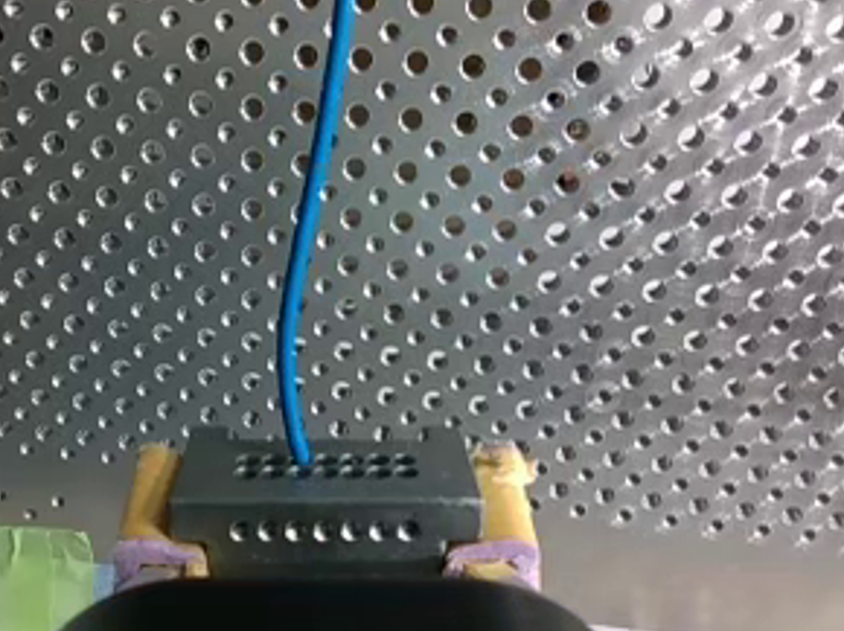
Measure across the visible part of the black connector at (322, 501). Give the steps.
True size ≈ 4.2 cm
Opposite edges: (170, 501), (478, 501)
Size in the image = 478 - 170 = 308 px
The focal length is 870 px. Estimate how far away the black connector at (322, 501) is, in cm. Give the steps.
Distance from the camera = focal length * true size / size in the image = 870 * 4.2 / 308 = 11.9 cm
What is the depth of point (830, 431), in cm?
36.0
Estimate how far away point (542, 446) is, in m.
0.382
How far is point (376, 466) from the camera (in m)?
0.127
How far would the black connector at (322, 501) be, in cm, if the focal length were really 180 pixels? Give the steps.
Distance from the camera = focal length * true size / size in the image = 180 * 4.2 / 308 = 2.5 cm
